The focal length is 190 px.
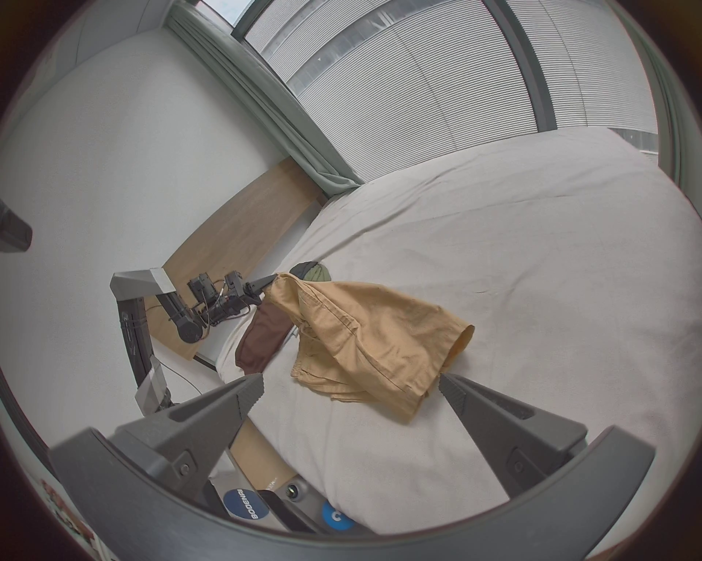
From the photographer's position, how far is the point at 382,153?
112.2 centimetres

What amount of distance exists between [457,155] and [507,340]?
1.002 metres

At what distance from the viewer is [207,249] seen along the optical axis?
0.855 metres

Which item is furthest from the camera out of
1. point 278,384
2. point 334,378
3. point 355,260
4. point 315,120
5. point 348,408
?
point 315,120

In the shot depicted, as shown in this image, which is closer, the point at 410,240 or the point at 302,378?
the point at 302,378

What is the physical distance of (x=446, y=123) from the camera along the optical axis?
0.831 meters

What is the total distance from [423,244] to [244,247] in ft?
3.186

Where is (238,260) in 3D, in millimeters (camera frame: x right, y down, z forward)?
(-641, -113, 980)

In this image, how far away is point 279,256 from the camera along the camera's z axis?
123.4 centimetres

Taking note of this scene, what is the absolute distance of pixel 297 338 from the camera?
0.567 m

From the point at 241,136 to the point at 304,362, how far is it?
152.3cm

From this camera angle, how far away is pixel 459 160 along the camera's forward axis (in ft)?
2.475

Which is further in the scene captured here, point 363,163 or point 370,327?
point 363,163

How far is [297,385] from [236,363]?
14.01 inches

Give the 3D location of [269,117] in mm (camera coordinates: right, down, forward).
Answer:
(-567, -1131, 994)

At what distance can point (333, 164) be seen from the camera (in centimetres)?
122.0

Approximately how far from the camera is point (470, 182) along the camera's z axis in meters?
0.576

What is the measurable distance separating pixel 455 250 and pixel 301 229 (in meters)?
1.220

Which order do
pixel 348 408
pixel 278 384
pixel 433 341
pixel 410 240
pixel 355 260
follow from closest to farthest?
pixel 433 341
pixel 348 408
pixel 278 384
pixel 410 240
pixel 355 260

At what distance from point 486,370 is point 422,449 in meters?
0.154

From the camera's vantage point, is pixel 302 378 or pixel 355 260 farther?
pixel 355 260

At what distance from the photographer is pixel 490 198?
1.535 feet

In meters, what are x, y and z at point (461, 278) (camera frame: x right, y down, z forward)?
(0.235, -0.004, 0.369)
